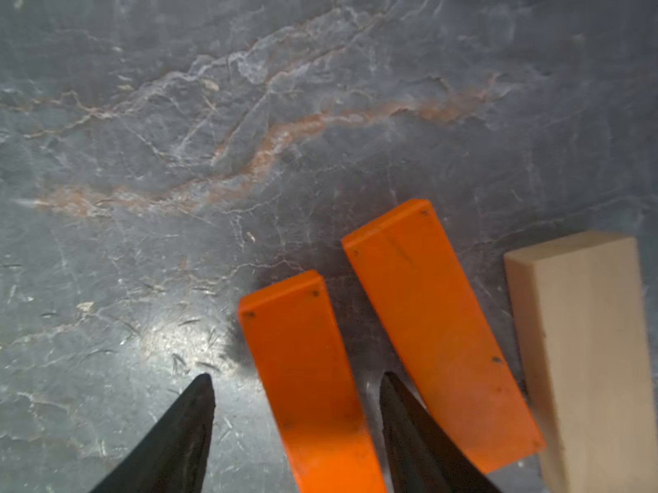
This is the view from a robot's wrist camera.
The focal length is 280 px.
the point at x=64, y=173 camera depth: 93 mm
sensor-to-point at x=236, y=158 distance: 95 mm
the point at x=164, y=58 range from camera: 88 mm
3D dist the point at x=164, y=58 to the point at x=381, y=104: 77 mm
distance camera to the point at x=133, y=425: 111 mm
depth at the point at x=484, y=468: 103 mm
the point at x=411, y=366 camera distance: 96 mm
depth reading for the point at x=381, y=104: 95 mm
